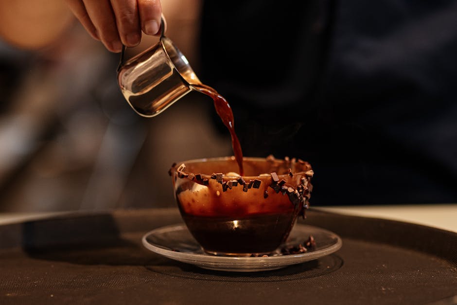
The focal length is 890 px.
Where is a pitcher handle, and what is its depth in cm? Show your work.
Location: (124, 46)
Edges: (116, 69), (166, 22)
Size in the image = sqrt((166 - 116)^2 + (69 - 22)^2) = 69 px
True size: about 5.0 cm
Distance from the camera = focal length * true size / size in the image = 890 * 5.0 / 69 = 64.5 cm
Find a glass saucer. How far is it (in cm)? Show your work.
Location: (196, 255)
Edges: (143, 244), (337, 249)
Size in the image = sqrt((337 - 143)^2 + (249 - 244)^2) = 194 px
True size: about 13.5 cm
Distance from the camera = focal length * true size / size in the image = 890 * 13.5 / 194 = 61.9 cm
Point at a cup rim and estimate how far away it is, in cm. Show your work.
Location: (243, 158)
Edges: (176, 162), (311, 169)
Size in the image = sqrt((311 - 176)^2 + (169 - 162)^2) = 135 px
True size: about 10.2 cm
Distance from the camera = focal length * true size / size in the image = 890 * 10.2 / 135 = 67.2 cm
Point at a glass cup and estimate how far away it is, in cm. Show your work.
Location: (241, 202)
Edges: (178, 204), (308, 199)
Size in the image = sqrt((308 - 178)^2 + (204 - 199)^2) = 130 px
True size: about 8.9 cm
Distance from the camera = focal length * true size / size in the image = 890 * 8.9 / 130 = 60.9 cm
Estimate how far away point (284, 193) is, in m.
0.595
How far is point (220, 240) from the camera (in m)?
0.610
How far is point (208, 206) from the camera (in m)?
0.602
